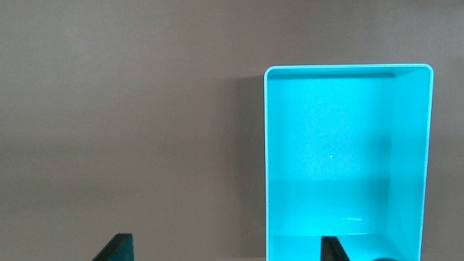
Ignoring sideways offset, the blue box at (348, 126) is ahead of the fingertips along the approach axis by 400 millimetres.
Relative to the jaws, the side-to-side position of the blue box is 188 millimetres to the right.
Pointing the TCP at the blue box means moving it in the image up.
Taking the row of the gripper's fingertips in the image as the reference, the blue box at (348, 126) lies above it.
